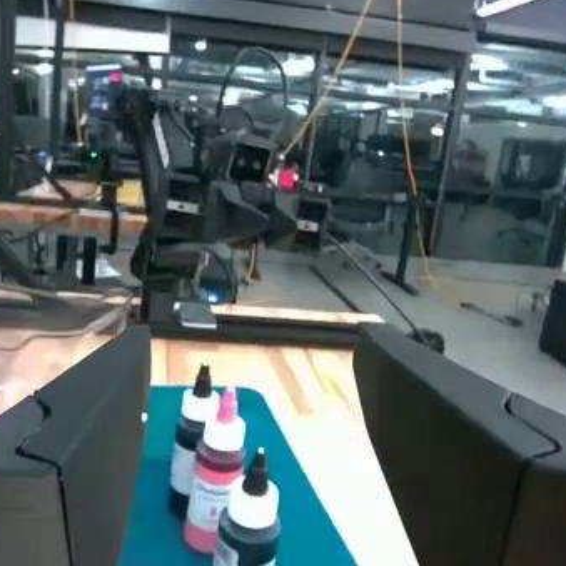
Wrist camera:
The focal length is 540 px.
The along-axis distance from the fingertips to the white label at (x=209, y=496) works out to 0.190 m.
The lateral correction needed for the white label at (x=209, y=496) is to the left.
